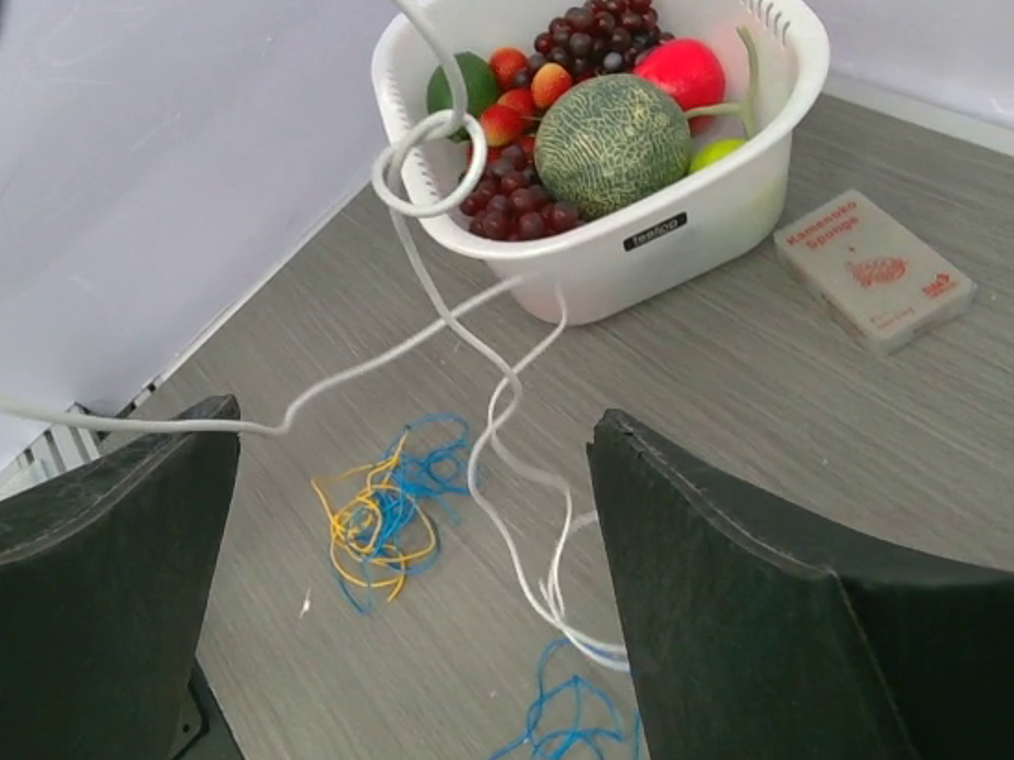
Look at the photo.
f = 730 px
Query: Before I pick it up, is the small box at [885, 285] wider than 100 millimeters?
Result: nope
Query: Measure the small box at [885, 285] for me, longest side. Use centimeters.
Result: 11.3
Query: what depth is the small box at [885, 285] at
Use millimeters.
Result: 479
